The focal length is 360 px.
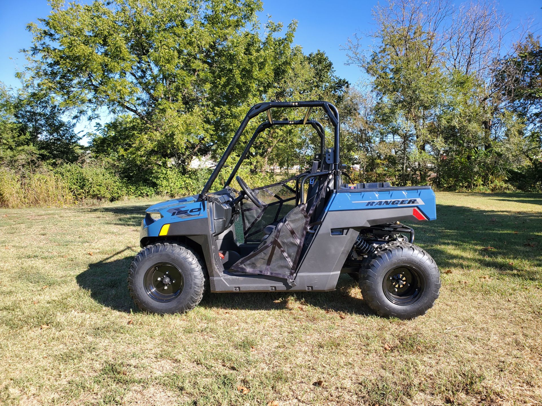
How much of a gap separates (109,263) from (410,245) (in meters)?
4.28

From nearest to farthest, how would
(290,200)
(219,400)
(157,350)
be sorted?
(219,400)
(157,350)
(290,200)

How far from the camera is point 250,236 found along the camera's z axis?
14.0ft

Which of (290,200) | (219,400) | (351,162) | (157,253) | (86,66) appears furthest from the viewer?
(351,162)

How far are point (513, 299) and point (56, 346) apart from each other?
14.5 ft

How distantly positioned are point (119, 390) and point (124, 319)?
3.85ft

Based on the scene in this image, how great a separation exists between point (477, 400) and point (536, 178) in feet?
61.4

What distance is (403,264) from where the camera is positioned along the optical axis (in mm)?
3312

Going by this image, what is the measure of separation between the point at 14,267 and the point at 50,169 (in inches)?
517

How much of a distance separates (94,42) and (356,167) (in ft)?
46.0

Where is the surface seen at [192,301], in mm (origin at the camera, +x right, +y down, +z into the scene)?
(-766, 964, 3479)

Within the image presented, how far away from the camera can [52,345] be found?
299 cm

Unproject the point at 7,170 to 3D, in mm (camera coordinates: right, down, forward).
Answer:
(-10701, -1325, 14508)

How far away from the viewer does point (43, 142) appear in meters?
18.5

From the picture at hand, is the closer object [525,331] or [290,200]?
[525,331]

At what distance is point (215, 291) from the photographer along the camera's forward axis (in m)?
3.47

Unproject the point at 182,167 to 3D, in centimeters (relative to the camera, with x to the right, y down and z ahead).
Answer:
(-478, -190, 1927)

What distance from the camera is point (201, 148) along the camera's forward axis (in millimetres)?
19578

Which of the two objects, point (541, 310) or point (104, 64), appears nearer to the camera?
point (541, 310)

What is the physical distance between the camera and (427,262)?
3.30 meters

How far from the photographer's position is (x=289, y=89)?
21.3 meters

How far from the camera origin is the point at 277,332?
3197 mm

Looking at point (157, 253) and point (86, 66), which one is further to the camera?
point (86, 66)
